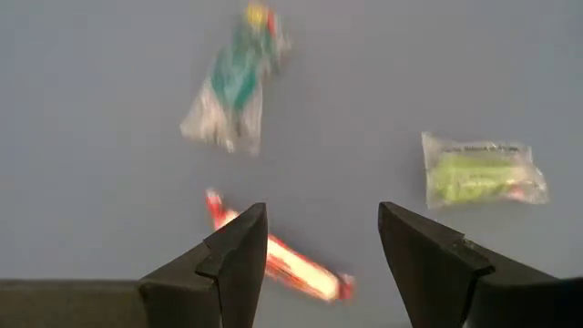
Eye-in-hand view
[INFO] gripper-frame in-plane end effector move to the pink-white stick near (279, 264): 1.7 cm to the left; 3.4 cm down.
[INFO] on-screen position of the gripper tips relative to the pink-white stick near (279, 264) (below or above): Above.
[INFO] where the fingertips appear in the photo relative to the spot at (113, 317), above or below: Above.
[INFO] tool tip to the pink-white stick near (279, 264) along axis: 1.7 cm.
